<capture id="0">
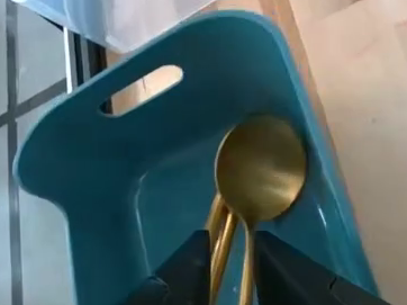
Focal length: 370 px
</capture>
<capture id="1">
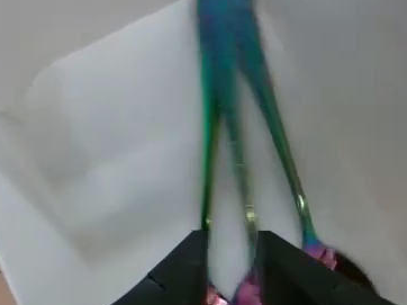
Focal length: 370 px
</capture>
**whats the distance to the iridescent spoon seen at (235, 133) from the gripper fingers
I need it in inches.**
2.8

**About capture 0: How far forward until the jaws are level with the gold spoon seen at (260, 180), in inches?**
2.7

